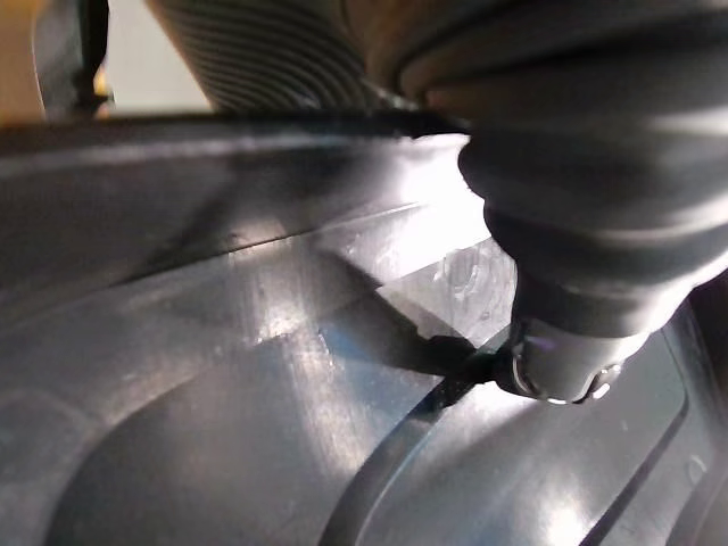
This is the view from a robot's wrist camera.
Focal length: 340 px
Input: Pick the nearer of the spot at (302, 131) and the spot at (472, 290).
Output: Of the spot at (302, 131) and the spot at (472, 290), the lower depth value goes to the spot at (302, 131).
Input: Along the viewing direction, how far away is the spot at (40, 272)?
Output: The estimated depth of the spot at (40, 272) from the camera is 6.2cm.
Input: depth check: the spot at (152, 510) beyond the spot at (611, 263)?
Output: Yes.
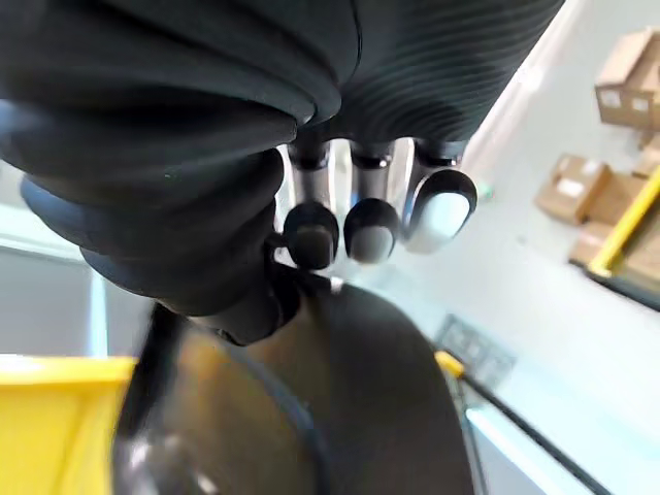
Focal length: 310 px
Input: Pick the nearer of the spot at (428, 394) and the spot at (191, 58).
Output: Of the spot at (428, 394) and the spot at (191, 58), the lower depth value goes to the spot at (191, 58).
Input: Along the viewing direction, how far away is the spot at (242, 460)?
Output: The estimated depth of the spot at (242, 460) from the camera is 9.6cm.
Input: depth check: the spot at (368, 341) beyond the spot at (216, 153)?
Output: Yes.
